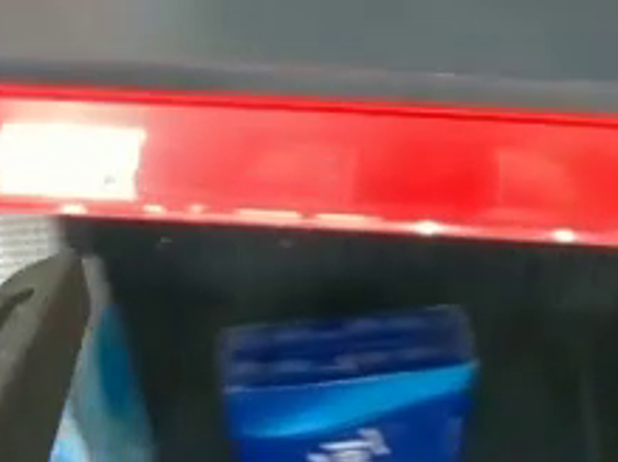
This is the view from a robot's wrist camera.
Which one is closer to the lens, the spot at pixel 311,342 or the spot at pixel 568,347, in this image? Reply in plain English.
The spot at pixel 311,342 is the nearer one.
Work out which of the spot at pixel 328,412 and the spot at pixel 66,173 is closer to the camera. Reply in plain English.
Should be the spot at pixel 66,173.
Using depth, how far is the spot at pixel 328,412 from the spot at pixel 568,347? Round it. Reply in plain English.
Around 0.28m, point to point.
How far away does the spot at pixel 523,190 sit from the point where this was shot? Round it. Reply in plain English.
Roughly 0.29m from the viewpoint.
